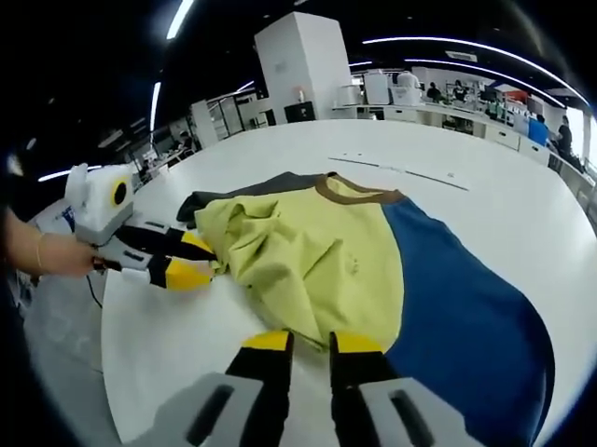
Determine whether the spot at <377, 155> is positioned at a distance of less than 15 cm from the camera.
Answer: No
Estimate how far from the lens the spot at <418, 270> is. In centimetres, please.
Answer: Approx. 14.9 cm
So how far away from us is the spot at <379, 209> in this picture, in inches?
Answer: Approx. 8.7 in
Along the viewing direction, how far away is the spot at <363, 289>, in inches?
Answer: Approx. 5.7 in
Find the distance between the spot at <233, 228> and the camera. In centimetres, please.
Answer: Approx. 19.4 cm
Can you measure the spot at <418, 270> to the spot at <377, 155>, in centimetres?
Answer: Approx. 31.0 cm
